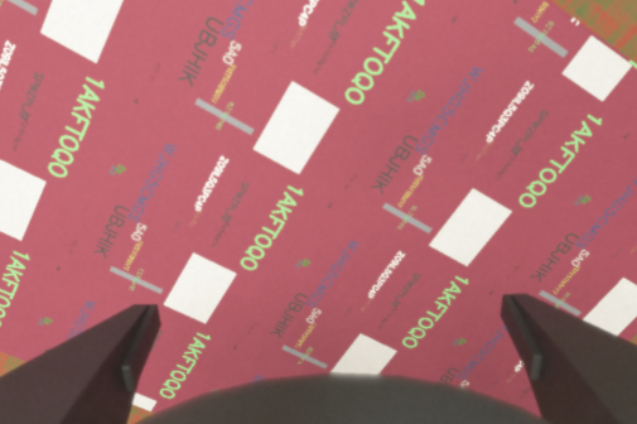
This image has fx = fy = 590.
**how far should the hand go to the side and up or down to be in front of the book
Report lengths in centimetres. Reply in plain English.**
The move is 0.8 centimetres to the left and 2.0 centimetres up.

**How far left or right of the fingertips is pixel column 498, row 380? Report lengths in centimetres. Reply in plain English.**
5.7 centimetres to the right, approximately.

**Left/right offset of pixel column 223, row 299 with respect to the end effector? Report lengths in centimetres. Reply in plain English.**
Probably 3.1 centimetres to the left.

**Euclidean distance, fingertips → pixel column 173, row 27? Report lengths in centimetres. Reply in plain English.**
Approximately 7.9 centimetres.

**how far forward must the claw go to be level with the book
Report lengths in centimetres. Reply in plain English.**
Around 5.1 centimetres forward.

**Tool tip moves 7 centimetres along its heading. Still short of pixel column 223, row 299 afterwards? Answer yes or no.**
No.

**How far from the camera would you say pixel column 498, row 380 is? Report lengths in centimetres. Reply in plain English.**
Close to 19.7 centimetres.

